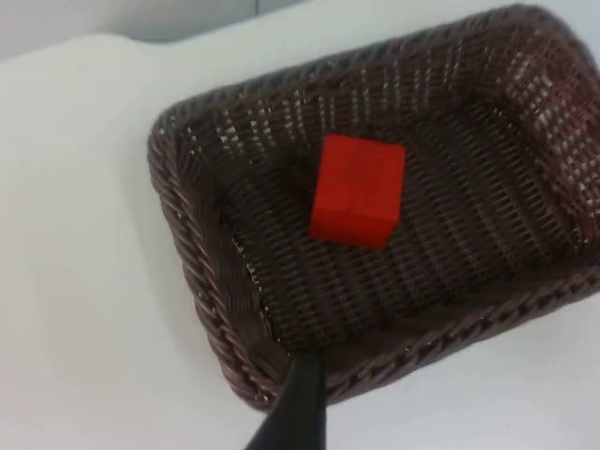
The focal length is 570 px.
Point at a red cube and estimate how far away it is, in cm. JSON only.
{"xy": [359, 187], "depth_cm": 33.3}
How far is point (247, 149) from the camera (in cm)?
37.7
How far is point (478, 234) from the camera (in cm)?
38.9
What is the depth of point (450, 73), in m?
0.396
